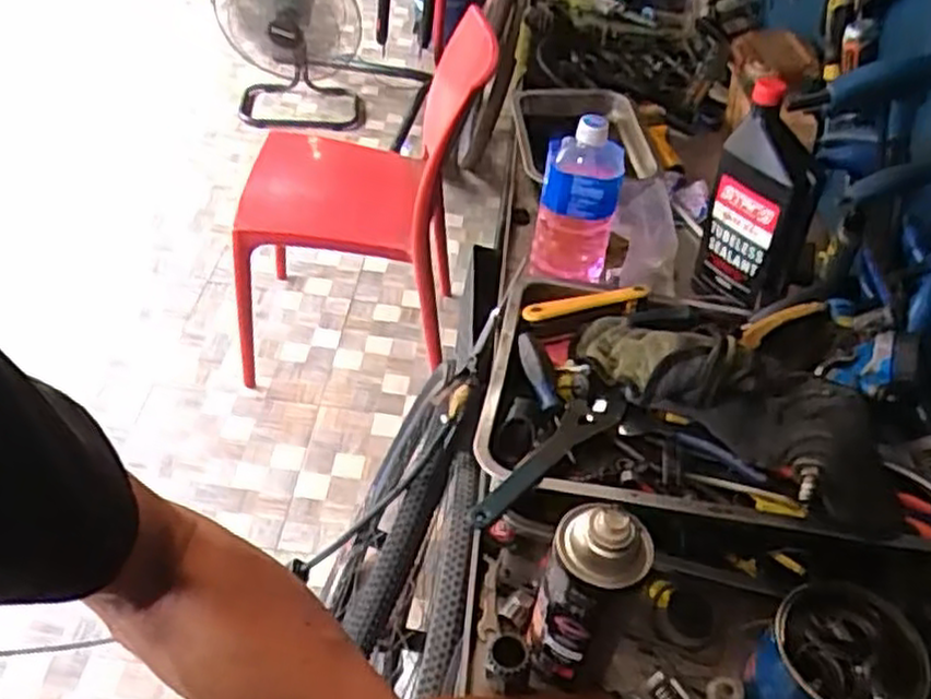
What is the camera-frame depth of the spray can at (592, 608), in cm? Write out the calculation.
Edge pixels: (617, 505), (552, 683)
Real size parallel to the image plane: about 13.2 cm
Apparent size = sqrt((617 - 552)^2 + (683 - 505)^2) = 189 px
Focal length: about 810 px
Distance from the camera = focal length * real size / apparent size = 810 * 13.2 / 189 = 56.6 cm
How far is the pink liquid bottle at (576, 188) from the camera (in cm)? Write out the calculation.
Edge pixels: (594, 113), (565, 279)
Real size parallel to the image plane: about 18.2 cm
Apparent size = sqrt((594 - 565)^2 + (279 - 113)^2) = 169 px
Distance from the camera = focal length * real size / apparent size = 810 * 18.2 / 169 = 87.2 cm
